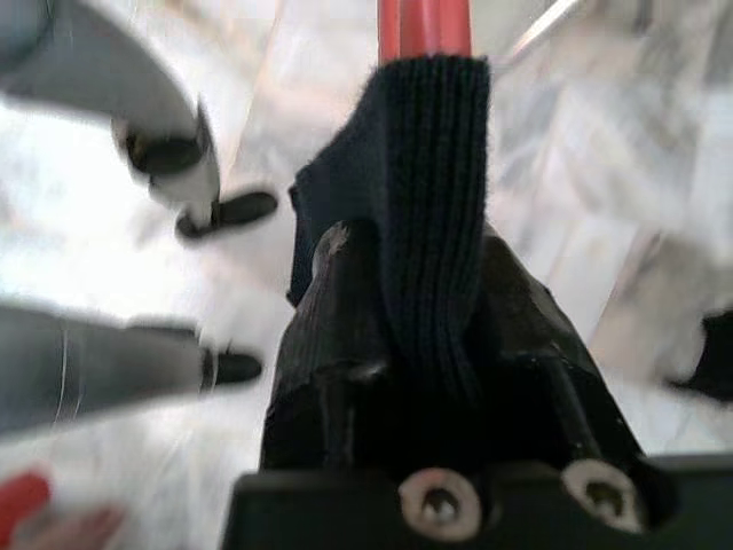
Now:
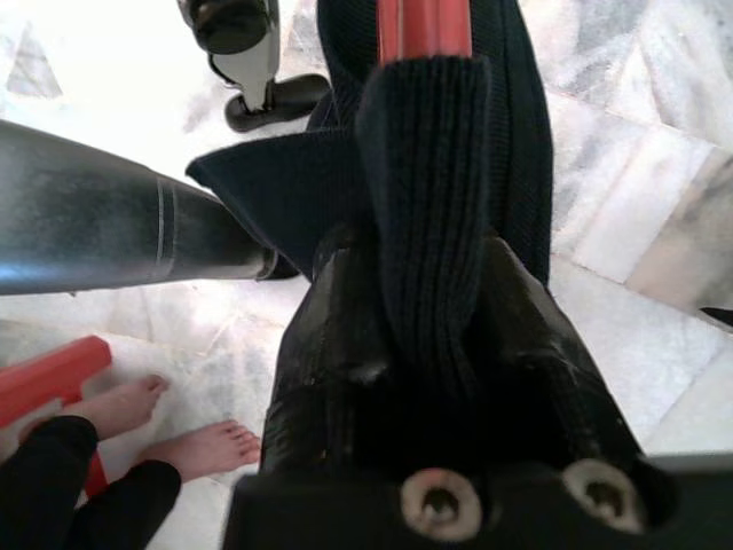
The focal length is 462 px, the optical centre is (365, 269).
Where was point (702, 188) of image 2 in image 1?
[636, 265]
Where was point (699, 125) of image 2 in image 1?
[620, 209]
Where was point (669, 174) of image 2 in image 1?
[603, 254]
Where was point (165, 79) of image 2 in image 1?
[118, 200]
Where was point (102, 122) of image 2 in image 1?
[53, 244]
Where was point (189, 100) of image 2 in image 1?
[141, 218]
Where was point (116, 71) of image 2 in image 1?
[69, 196]
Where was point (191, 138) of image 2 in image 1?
[144, 255]
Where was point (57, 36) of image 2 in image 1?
[13, 167]
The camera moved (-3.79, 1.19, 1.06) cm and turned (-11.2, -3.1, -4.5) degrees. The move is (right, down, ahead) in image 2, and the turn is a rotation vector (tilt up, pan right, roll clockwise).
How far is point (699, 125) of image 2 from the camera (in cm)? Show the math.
Same point in image 1: (620, 209)
Lens distortion: small
With the camera's turn undone = (620, 209) rotated by (11.2, 3.1, 4.5) degrees = (674, 133)
Shift in x = 674 - 699 = -25 px
Pixels from centre = 674 - 365 = 309 px
Depth = (focal length · move right - pixels from centre · move ahead) / shift = (462 · (-3.79) - 309 · 1.06) / (-25) = (-1750.98 - 327.54) / (-25) = -2078.52 / (-25) = 83.1 cm
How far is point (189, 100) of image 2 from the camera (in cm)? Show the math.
Same point in image 1: (141, 218)
Lens distortion: small
With the camera's turn undone = (141, 218) rotated by (11.2, 3.1, 4.5) degrees = (170, 109)
Shift in x = 170 - 189 = -19 px
Pixels from centre = 170 - 365 = -195 px
Depth = (focal length · move right - pixels from centre · move ahead) / shift = (462 · (-3.79) - (-195) · 1.06) / (-19) = (-1750.98 - (-206.7)) / (-19) = -1544.28 / (-19) = 81.3 cm
